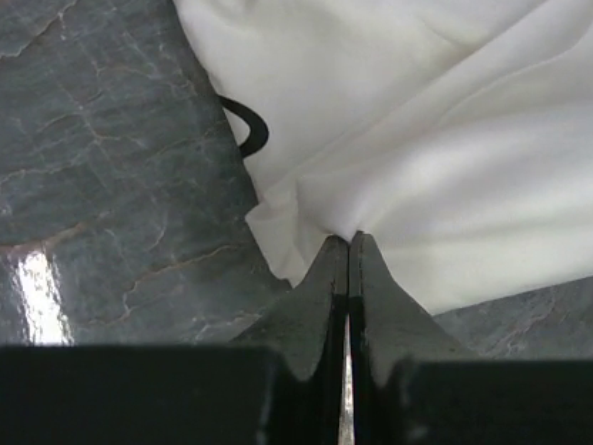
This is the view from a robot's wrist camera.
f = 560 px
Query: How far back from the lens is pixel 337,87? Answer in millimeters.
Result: 257 millimeters
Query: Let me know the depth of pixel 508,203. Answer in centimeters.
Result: 15 centimeters
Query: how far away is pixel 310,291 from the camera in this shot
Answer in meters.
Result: 0.10 meters
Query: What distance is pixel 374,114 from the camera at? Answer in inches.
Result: 10 inches
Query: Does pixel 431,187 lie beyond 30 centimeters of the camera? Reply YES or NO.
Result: NO
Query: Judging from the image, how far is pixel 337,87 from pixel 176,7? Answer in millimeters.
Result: 81 millimeters
